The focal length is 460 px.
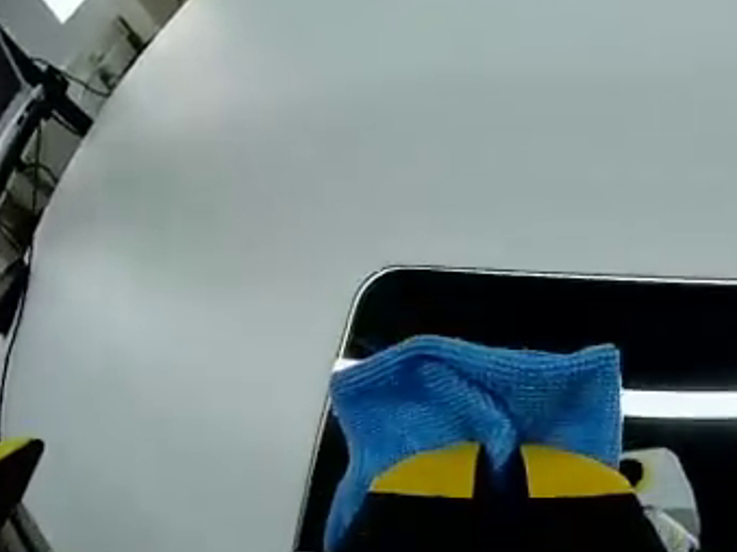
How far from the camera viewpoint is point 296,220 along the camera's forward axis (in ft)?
0.750

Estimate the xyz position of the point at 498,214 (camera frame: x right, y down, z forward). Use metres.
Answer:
(0.050, -0.024, 0.171)

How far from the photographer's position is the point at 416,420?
123 millimetres

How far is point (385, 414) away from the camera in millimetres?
127

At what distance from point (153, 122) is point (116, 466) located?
0.331 m

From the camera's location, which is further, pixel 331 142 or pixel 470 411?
pixel 331 142

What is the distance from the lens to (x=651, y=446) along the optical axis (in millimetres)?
106

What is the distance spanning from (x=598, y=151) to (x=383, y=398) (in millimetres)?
126

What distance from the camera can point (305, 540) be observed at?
5.86 inches

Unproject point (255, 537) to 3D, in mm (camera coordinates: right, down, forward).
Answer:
(-53, 108, 165)

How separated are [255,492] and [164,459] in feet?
0.228

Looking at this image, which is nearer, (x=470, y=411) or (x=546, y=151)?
(x=470, y=411)

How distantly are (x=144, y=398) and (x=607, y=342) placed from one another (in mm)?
237

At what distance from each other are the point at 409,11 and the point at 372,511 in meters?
0.299

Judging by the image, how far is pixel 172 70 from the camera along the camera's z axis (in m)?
0.476

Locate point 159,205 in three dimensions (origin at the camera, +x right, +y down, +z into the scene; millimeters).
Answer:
(-160, -49, 318)

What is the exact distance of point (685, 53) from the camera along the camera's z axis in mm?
158

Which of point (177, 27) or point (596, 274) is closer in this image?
point (596, 274)

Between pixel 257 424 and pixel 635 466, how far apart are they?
14.7 centimetres

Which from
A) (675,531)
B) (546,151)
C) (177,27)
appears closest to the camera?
(675,531)

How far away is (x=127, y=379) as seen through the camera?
25.3 cm

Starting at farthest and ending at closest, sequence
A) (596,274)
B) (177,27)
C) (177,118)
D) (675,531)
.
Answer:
(177,27), (177,118), (596,274), (675,531)

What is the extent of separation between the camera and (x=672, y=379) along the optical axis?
0.361ft
